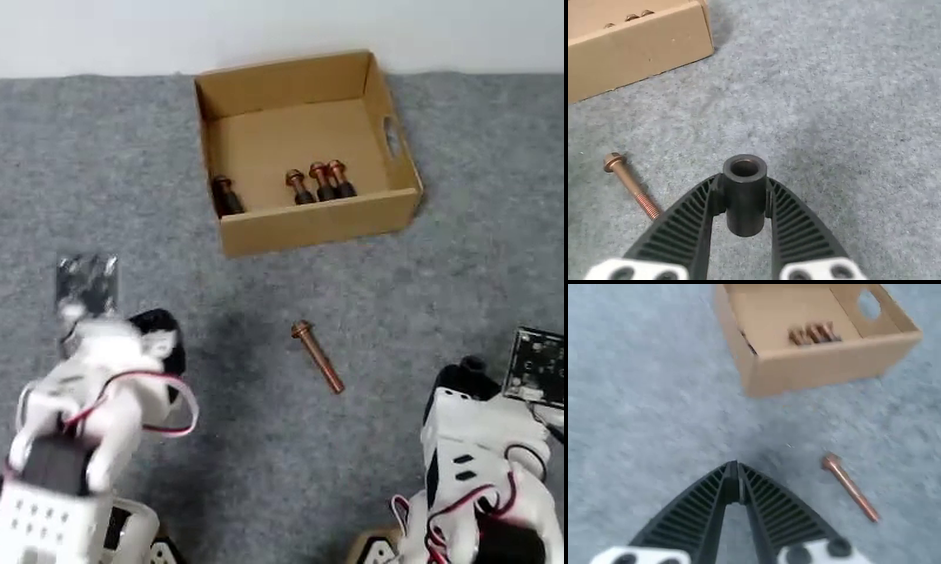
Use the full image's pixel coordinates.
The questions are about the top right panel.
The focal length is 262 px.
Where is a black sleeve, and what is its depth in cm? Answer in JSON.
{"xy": [744, 194], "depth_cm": 11.3}
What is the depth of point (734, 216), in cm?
12.3
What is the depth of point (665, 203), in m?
0.234
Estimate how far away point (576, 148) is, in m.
0.260
